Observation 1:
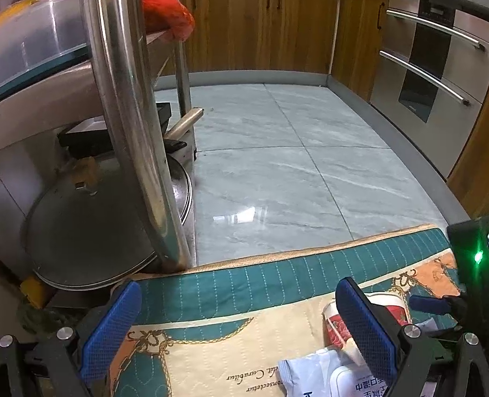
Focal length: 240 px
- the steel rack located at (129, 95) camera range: 12.7 centimeters
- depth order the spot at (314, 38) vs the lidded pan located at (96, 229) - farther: The spot at (314, 38)
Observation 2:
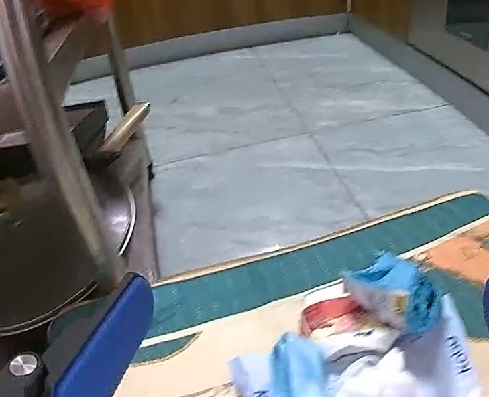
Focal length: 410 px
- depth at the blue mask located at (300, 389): 24.7 centimeters
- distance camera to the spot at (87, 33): 44.6 centimeters
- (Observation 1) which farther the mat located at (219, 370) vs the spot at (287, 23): The spot at (287, 23)
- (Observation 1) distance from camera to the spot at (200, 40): 115.8 centimeters
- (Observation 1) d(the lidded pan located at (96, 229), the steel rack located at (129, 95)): 26.7 centimeters
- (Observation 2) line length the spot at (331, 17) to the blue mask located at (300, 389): 164.1 centimeters
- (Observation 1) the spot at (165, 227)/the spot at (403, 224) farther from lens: The spot at (403, 224)
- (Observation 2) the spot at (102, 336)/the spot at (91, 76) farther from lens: The spot at (91, 76)
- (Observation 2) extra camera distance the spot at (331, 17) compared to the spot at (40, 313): 118.4 centimeters
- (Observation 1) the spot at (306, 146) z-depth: 90.0 centimeters
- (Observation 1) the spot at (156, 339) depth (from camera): 20.8 centimeters
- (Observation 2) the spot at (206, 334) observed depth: 36.1 centimeters
